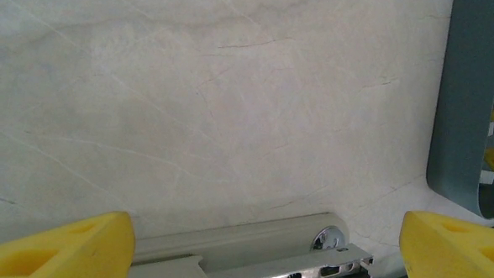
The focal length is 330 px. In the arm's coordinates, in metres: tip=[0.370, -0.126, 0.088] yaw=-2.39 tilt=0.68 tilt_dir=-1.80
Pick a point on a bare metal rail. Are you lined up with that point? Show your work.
Bare metal rail: pixel (277, 275)
Going straight down, the gripper lands at: (181, 170)
Error right in the picture ~ 0.034 m
Error up in the picture ~ -0.048 m
Picture right, in the arm's axes = (cos(yaw), sin(yaw)) = (cos(-2.39), sin(-2.39)) = (-0.731, -0.683)
Picture up, in the arm's axes = (-sin(yaw), cos(yaw)) = (0.683, -0.731)
Move = error right * picture right + error up * picture up = 0.034 * (-0.731, -0.683) + (-0.048) * (0.683, -0.731) = (-0.058, 0.012) m
Goal = tip + move = (0.370, -0.126) + (-0.058, 0.012) = (0.312, -0.114) m
Distance to move = sqrt((-0.058)**2 + 0.012**2) = 0.059 m
Lined up (within 0.02 m)? 0.059 >= 0.02, so no
